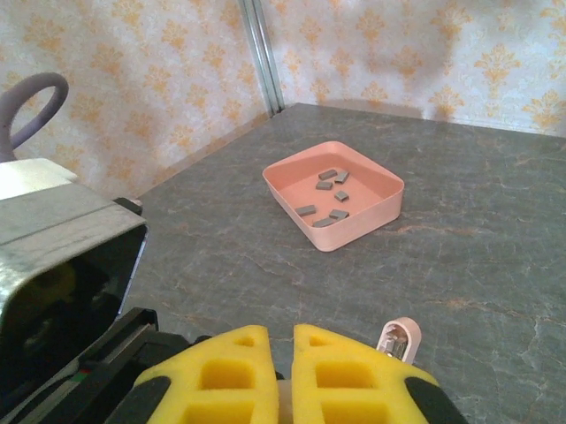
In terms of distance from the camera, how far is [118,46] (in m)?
0.618

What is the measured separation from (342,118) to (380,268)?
0.416 meters

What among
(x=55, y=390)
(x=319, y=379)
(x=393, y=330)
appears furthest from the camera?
(x=393, y=330)

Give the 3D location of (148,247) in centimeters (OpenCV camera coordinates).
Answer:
(-20.1, 5.6, 50.0)

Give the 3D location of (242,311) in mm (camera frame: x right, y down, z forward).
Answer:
(-46, 109, 367)

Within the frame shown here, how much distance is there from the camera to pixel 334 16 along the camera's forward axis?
64.3cm

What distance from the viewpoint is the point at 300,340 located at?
3.12 inches

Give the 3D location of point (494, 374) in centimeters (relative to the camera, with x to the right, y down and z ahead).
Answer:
(15.9, 12.7, 26.1)

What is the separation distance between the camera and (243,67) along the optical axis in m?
0.805

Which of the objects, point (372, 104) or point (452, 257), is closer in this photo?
point (452, 257)

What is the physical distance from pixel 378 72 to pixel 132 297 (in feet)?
1.831

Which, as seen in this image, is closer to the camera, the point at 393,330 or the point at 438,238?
the point at 393,330

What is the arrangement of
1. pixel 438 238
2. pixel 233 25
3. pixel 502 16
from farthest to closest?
1. pixel 233 25
2. pixel 502 16
3. pixel 438 238

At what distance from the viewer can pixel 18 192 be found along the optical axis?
78 mm

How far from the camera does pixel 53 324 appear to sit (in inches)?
3.31

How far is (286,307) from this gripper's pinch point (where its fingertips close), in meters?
0.273

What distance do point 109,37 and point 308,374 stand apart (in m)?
0.708

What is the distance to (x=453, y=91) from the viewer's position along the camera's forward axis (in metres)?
0.562

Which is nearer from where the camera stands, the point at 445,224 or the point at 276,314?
the point at 276,314

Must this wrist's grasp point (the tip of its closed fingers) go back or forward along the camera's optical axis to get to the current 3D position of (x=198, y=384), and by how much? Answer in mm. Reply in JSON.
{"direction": "back", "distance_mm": 30}

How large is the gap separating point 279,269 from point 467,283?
19.6cm

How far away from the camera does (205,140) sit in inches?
31.27

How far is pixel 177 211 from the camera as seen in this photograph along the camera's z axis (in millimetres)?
562

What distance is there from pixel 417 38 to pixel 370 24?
91mm

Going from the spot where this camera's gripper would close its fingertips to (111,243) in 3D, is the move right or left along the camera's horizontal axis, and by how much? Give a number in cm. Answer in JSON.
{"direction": "left", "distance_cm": 4.4}

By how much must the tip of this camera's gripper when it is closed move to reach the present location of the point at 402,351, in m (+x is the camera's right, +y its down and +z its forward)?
(0.081, 0.064, 0.146)

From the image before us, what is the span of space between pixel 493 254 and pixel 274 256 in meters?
0.238
